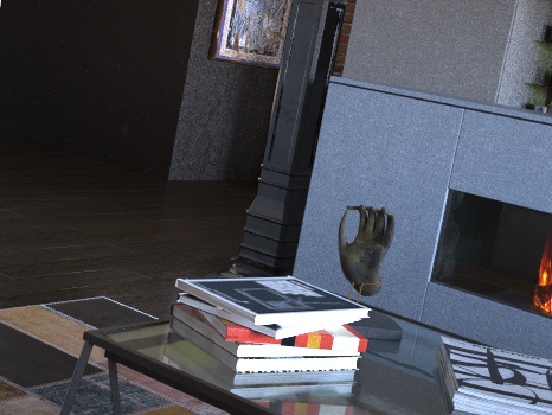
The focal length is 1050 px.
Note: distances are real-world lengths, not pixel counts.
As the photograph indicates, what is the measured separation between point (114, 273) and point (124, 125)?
9.37ft

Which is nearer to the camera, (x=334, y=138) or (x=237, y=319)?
(x=237, y=319)

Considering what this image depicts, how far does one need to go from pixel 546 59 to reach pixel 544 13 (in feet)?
0.99

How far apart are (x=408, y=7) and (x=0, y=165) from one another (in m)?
2.42

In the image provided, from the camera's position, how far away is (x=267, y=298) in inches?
67.3

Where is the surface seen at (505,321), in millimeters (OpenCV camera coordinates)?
(672, 335, 3186)

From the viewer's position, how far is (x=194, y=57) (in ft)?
20.5

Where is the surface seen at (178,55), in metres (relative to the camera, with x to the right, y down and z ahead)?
(-0.59, -0.92, 6.26)

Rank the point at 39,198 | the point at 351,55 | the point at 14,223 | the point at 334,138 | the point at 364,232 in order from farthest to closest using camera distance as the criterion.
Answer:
the point at 351,55 > the point at 39,198 > the point at 14,223 > the point at 334,138 > the point at 364,232

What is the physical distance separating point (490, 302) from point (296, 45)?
118 centimetres

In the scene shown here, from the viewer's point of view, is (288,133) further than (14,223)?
No

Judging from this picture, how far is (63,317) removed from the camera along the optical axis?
3.09 meters

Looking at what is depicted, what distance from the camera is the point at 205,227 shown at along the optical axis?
504 cm

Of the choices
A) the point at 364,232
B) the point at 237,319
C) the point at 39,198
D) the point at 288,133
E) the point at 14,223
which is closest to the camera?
the point at 237,319

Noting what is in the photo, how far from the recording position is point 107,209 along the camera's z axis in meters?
5.00

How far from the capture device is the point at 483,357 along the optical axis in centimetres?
187

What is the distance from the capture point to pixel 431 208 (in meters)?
3.31

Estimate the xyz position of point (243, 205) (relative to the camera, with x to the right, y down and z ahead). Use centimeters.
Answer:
(-18, -1, 591)

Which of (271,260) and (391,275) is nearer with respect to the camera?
(391,275)

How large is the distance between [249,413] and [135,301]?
2026mm

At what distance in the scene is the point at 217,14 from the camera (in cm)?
631

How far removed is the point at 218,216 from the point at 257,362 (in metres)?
3.78

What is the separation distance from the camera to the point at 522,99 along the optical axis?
591cm
